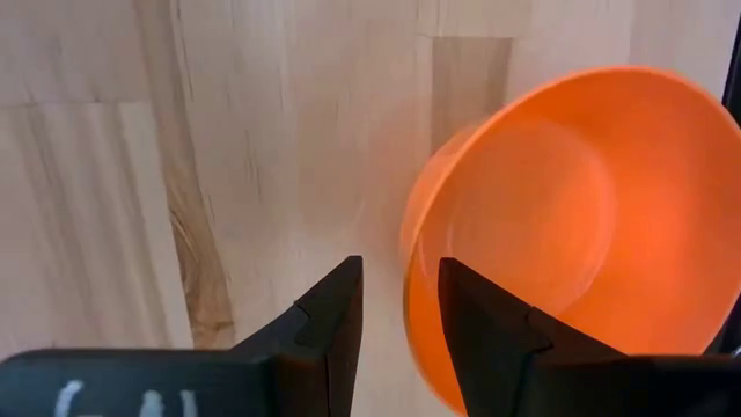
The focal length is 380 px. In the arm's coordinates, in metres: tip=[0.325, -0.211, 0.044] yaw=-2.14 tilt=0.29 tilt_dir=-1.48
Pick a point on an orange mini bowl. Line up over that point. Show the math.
Orange mini bowl: pixel (579, 209)
Where the gripper would land: (377, 244)
Gap right in the picture ≈ 0.084 m
Gap up in the picture ≈ 0.011 m
Picture right, in the arm's axes = (cos(yaw), sin(yaw)) = (cos(-2.14), sin(-2.14)) = (-0.539, -0.842)
Picture up, in the arm's axes = (-sin(yaw), cos(yaw)) = (0.842, -0.539)
Move = gap right × picture right + gap up × picture up = 0.084 × (-0.539, -0.842) + 0.011 × (0.842, -0.539) = (-0.036, -0.077) m
Goal = tip + move = (0.325, -0.211) + (-0.036, -0.077) = (0.289, -0.288) m
Length of the move = √((-0.036)² + (-0.077)²) = 0.085 m
Lined up already (within 0.02 m)? 0.085 ≥ 0.02, so no
